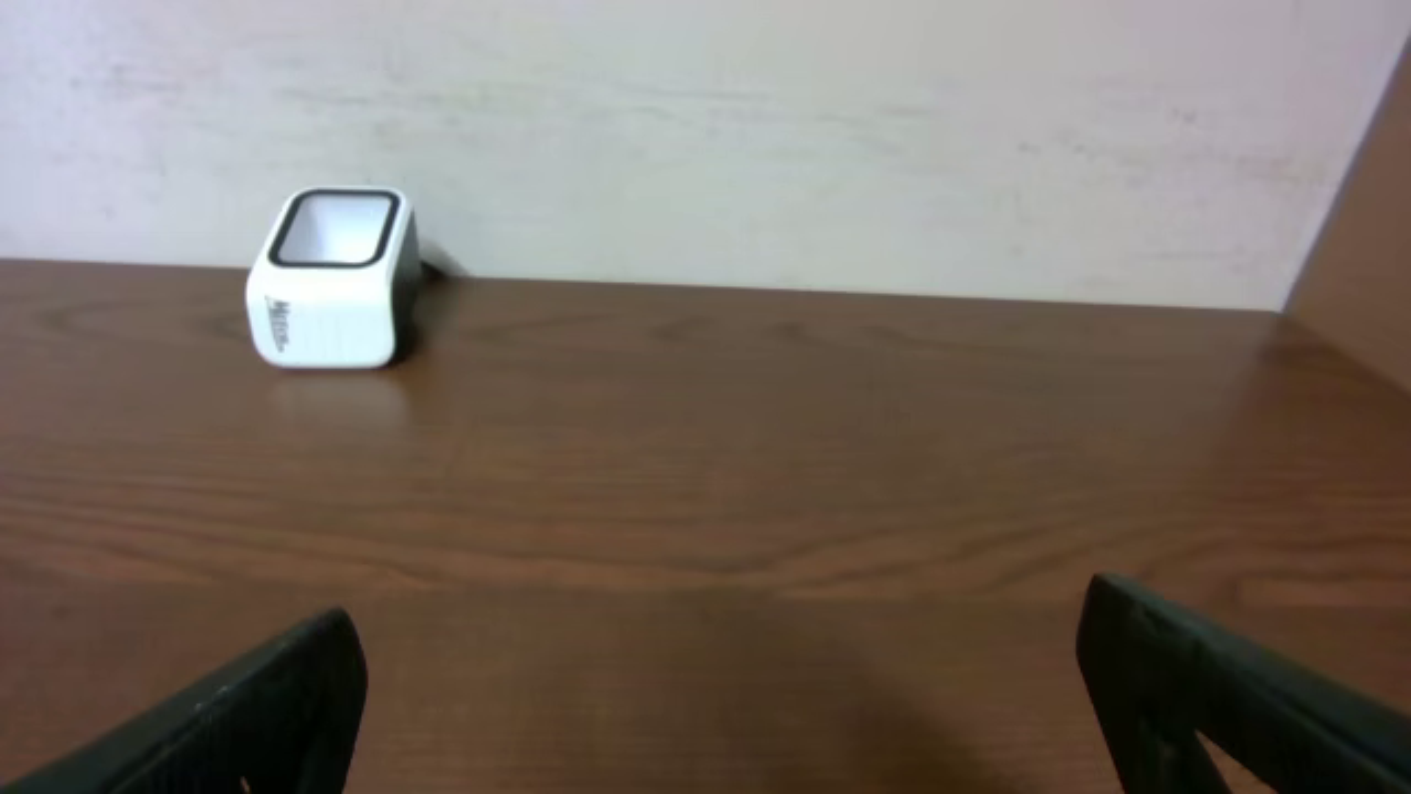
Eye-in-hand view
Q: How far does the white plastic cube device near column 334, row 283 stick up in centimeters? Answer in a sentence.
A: I'd say 8.6 centimetres.
